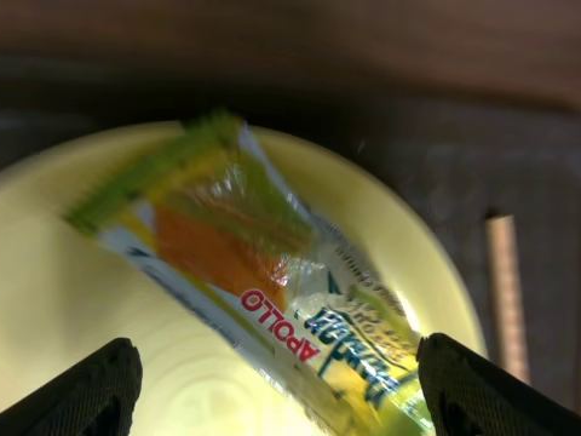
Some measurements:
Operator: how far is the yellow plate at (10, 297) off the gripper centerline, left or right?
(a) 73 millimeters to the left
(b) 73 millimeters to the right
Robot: a
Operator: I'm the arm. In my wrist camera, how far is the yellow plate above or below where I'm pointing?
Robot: 5 millimeters up
